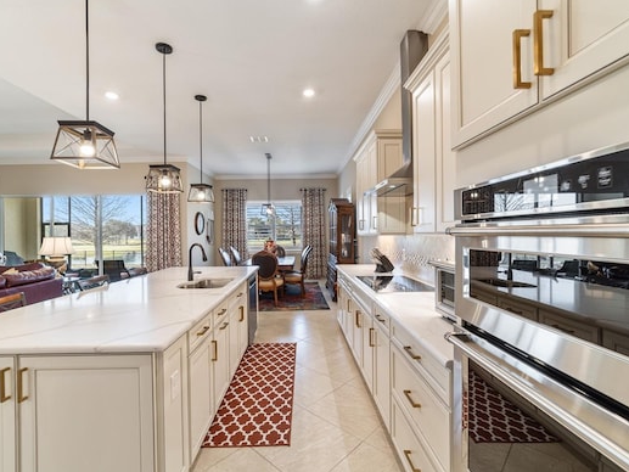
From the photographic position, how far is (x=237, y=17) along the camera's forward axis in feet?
7.31

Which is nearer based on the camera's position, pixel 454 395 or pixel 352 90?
pixel 454 395

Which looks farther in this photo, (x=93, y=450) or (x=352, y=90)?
(x=352, y=90)

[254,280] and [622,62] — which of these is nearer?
[622,62]

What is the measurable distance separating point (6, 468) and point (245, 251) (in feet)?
23.2

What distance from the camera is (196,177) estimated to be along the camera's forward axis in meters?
6.93

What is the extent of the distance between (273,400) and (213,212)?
6.64 metres

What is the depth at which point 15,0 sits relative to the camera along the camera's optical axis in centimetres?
200

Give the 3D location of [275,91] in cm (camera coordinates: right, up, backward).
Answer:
(-48, 174, -345)

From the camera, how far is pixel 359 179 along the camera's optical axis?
14.1 ft

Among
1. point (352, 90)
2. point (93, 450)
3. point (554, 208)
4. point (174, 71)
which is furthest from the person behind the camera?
point (352, 90)

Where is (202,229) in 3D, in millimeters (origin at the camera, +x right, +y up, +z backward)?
(-2857, 173, -7150)

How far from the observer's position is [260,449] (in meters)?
1.88

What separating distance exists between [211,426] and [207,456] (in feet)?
0.92

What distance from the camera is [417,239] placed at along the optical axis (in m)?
3.03

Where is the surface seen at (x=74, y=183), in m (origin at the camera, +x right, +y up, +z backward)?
(-5.34, 1.18, -6.17)

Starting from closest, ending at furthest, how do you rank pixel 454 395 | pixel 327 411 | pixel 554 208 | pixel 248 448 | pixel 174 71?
pixel 554 208 → pixel 454 395 → pixel 248 448 → pixel 327 411 → pixel 174 71

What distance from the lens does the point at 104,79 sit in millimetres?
3100

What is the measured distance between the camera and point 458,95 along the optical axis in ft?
3.43

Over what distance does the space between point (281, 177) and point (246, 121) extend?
3.96 m

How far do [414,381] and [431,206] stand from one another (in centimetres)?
101

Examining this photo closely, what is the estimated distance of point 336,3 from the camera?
83.3 inches

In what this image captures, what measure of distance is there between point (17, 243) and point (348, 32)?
912 cm
